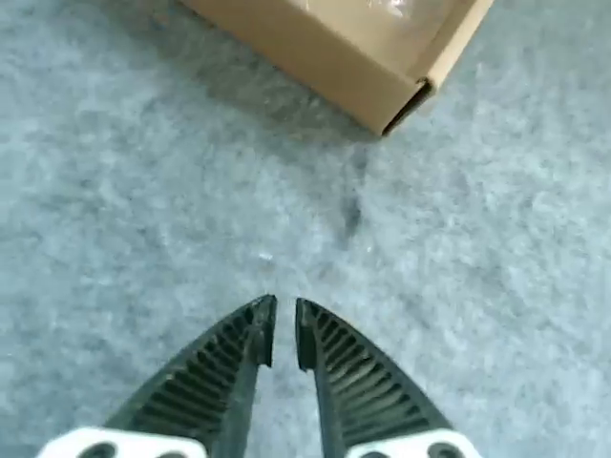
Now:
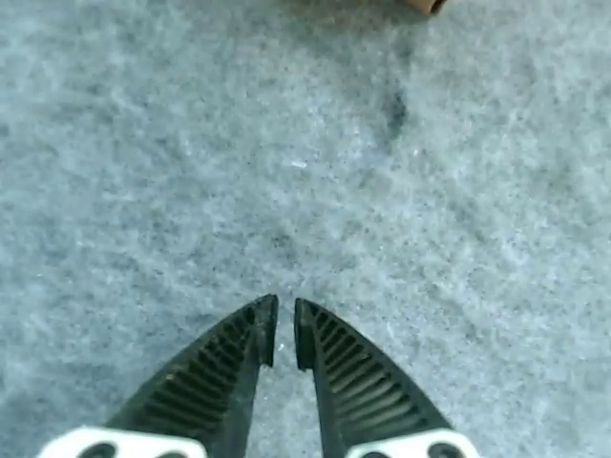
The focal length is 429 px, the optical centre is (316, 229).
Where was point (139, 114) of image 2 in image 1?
[124, 207]
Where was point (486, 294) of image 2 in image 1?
[432, 377]
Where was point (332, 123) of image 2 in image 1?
[297, 220]
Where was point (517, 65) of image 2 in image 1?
[454, 179]
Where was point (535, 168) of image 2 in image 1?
[470, 265]
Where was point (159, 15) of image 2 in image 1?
[150, 124]
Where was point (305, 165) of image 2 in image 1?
[271, 257]
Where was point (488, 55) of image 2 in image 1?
[428, 170]
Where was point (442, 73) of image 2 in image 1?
[391, 184]
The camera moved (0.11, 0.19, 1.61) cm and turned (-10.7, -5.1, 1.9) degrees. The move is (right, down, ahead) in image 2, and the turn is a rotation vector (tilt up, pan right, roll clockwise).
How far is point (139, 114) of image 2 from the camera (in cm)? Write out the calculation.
In image 1: (124, 207)
Lens distortion: small
With the camera's turn undone = (124, 207) rotated by (10.7, 5.1, -1.9) degrees = (162, 133)
Shift in x = 162 - 139 = 23 px
Pixels from centre = 162 - 316 = -154 px
Depth = (focal length * move right - pixels from centre * move ahead) / shift = (429 * 0.11 - (-154) * 1.61) / 23 = (47.19 - (-247.94)) / 23 = 295.13 / 23 = 12.8 cm
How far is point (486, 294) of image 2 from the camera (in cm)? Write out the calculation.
In image 1: (432, 377)
Lens distortion: small
With the camera's turn undone = (432, 377) rotated by (10.7, 5.1, -1.9) degrees = (471, 290)
Shift in x = 471 - 486 = -15 px
Pixels from centre = 471 - 316 = 155 px
Depth = (focal length * move right - pixels from centre * move ahead) / shift = (429 * 0.11 - 155 * 1.61) / (-15) = (47.19 - 249.55) / (-15) = -202.36 / (-15) = 13.5 cm
